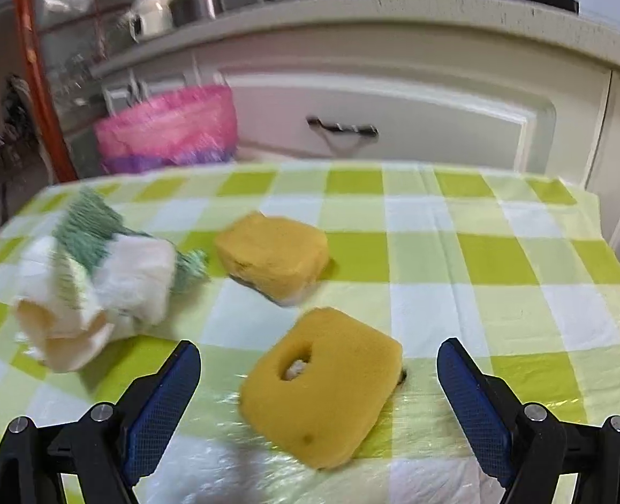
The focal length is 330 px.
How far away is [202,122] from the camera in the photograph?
0.42m

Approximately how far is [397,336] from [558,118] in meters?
0.32

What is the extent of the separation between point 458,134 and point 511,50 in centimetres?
13.7

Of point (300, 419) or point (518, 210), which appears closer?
point (300, 419)

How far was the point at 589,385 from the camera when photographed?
0.13 metres

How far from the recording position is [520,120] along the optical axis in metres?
0.31

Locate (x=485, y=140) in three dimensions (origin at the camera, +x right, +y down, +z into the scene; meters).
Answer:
(0.219, -0.141, 0.356)

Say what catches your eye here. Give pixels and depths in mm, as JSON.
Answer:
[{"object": "paper", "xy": [96, 301], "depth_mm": 160}]

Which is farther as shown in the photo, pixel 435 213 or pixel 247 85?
pixel 247 85

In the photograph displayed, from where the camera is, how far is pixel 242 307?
20.5cm

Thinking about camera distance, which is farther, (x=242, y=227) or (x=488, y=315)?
(x=242, y=227)

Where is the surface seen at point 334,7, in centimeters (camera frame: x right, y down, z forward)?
(2.9, -32.0, 34.7)

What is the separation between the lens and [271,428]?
11.5 centimetres

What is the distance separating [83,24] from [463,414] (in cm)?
170.2

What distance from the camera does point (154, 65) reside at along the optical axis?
70.7cm

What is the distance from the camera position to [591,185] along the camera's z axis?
286mm

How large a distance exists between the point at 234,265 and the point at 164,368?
0.387 feet

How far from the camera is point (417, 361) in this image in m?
0.16
